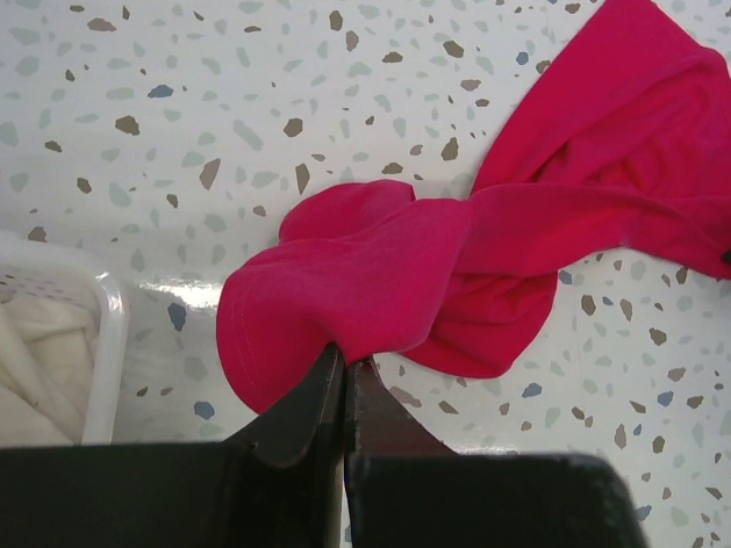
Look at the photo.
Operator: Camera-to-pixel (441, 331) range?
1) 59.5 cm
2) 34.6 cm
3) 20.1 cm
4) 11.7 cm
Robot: 2)
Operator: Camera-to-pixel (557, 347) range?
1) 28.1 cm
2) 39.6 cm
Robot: 2)
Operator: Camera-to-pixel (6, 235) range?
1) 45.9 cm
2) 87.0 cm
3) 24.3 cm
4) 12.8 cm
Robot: 3)
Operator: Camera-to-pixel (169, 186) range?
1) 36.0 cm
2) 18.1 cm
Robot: 1)
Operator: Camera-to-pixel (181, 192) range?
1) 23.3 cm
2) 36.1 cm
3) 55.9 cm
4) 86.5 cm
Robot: 2)
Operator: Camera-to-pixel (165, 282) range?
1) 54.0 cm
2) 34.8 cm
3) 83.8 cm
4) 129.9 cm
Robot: 2)
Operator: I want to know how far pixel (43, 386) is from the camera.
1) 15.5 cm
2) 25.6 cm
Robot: 2)
